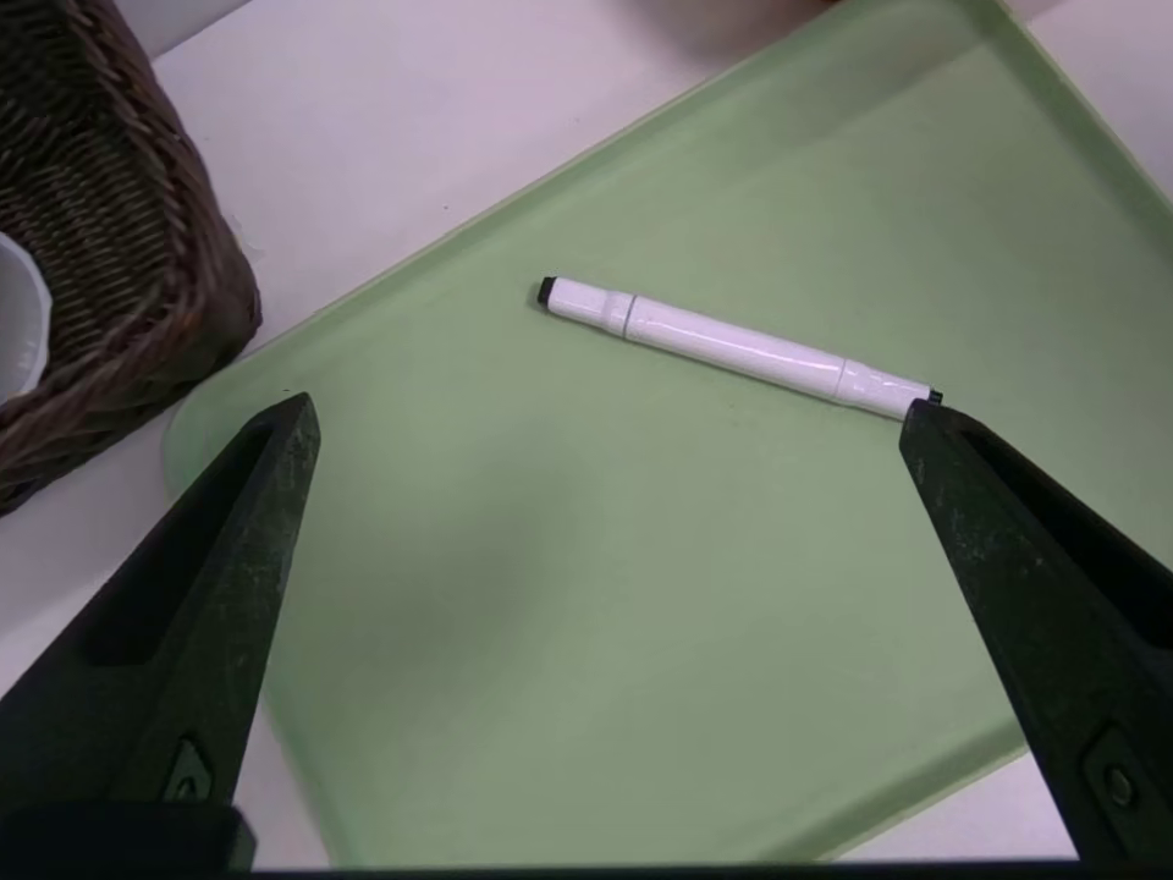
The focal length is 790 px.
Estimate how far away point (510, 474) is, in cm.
30.9
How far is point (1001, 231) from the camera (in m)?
0.297
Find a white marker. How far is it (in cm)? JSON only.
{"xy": [791, 364], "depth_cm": 28.7}
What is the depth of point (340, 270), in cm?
33.9
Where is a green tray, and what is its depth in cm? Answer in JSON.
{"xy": [633, 661], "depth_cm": 29.0}
